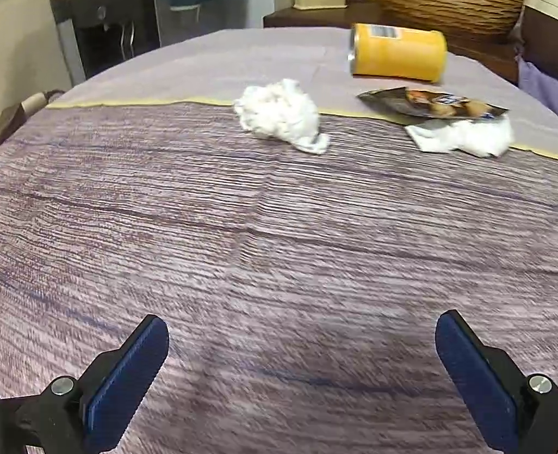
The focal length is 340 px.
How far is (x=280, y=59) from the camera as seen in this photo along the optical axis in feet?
1.35

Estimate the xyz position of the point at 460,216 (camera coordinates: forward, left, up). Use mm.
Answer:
(213, -129, 7)

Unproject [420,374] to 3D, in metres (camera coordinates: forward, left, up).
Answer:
(0.142, -0.069, -0.074)

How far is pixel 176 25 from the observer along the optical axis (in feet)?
2.03

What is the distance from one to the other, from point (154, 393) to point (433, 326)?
0.15 meters

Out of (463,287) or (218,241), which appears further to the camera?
(218,241)

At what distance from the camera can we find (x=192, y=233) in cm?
21.1

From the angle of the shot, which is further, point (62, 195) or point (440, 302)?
point (62, 195)

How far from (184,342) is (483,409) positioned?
13.9cm

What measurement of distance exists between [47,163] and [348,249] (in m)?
0.30

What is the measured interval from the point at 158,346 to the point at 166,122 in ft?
0.86

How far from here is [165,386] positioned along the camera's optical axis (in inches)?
5.66

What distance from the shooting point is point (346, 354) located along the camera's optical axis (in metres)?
0.15

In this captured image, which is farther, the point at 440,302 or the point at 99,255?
the point at 99,255

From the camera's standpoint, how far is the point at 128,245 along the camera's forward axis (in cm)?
20.5

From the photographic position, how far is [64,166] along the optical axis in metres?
0.27

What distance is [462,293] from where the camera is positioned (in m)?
0.17

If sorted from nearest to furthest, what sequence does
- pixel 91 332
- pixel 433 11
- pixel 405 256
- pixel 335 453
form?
1. pixel 335 453
2. pixel 91 332
3. pixel 405 256
4. pixel 433 11

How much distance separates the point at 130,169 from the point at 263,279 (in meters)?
0.16

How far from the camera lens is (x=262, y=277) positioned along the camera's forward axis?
187 millimetres

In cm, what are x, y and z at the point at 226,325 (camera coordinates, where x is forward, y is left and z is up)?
(16.7, 2.8, -5.1)

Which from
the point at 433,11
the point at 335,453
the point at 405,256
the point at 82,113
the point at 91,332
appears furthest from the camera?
the point at 433,11

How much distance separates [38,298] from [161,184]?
0.13 meters
